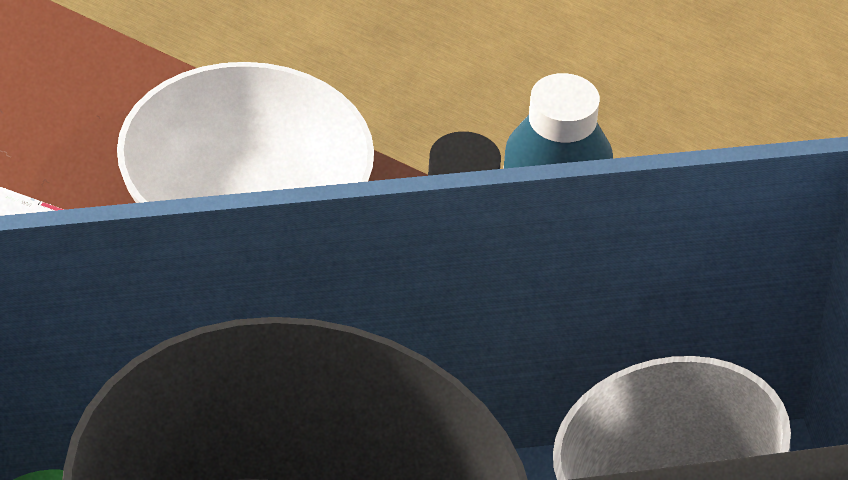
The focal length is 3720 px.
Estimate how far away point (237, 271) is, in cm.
151.1
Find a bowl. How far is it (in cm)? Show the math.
Pixel: (241, 134)
Edge pixels: (119, 138), (361, 116)
Span in the image = sqrt((361 - 119)^2 + (138 - 116)^2) = 243 px
Real span: about 11.3 cm
Distance = focal length * real span / span in the image = 3720 * 11.3 / 243 = 173.0 cm
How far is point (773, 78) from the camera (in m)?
2.749
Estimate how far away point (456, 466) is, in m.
1.396
